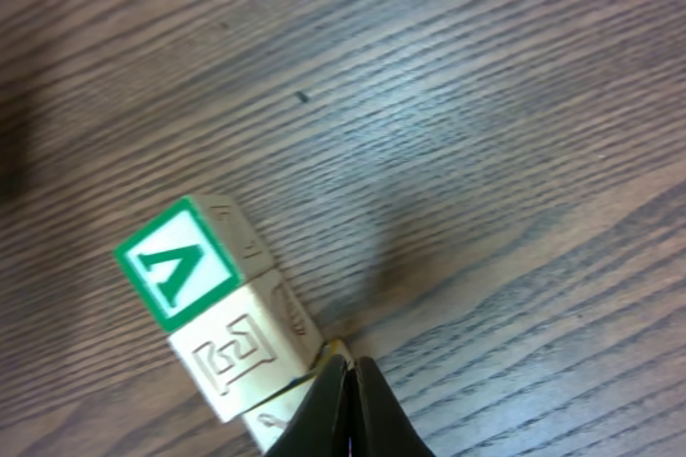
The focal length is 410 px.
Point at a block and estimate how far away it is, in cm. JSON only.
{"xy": [195, 254], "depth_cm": 11.4}
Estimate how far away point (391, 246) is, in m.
0.138
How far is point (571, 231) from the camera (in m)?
0.132
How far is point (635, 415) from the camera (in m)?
0.133
